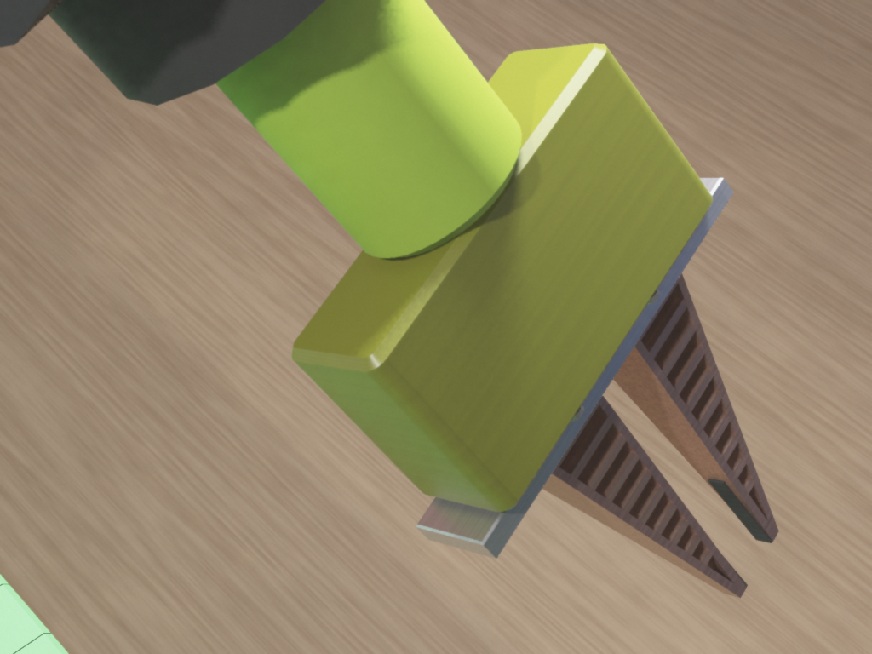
[request] What depth does the camera see the surface at (450, 240) at? Reply in plain English.
[reply] 32.9 cm, roughly.
[request] So how far away from us is the surface at (726, 127) in this picture? Reply in plain English.
[reply] 171.1 cm.
[request] Where along the depth axis is the surface at (626, 508), counting from the camera? Reply in plain English.
[reply] Close to 37.4 cm.
[request] distance the surface at (724, 392) and the surface at (450, 240)
Reply in plain English.
[reply] Somewhere around 9.9 cm.
[request] Which one is farther, camera-wise: the surface at (104, 213) or the surface at (104, 40)? Reply in plain English.
[reply] That's the surface at (104, 213).
[request] Estimate how far the surface at (104, 40) lies from the surface at (104, 213) in the physical scene. Reply in plain English.
[reply] They're about 134.2 cm apart.
